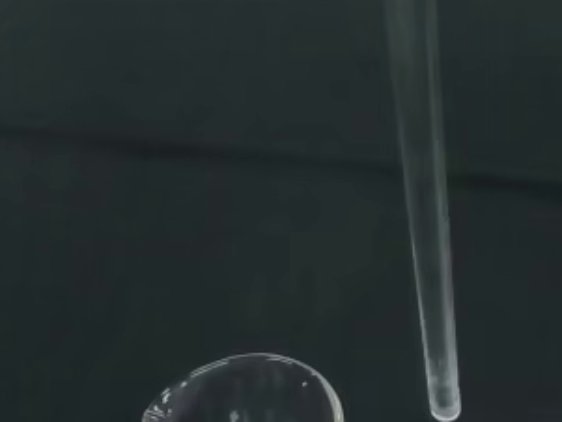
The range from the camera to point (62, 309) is 0.594 meters.
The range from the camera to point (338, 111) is 0.704 meters.
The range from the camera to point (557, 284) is 0.574 meters.
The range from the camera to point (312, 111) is 0.706 meters.
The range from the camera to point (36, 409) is 0.544 meters.
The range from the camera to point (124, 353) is 0.566 meters.
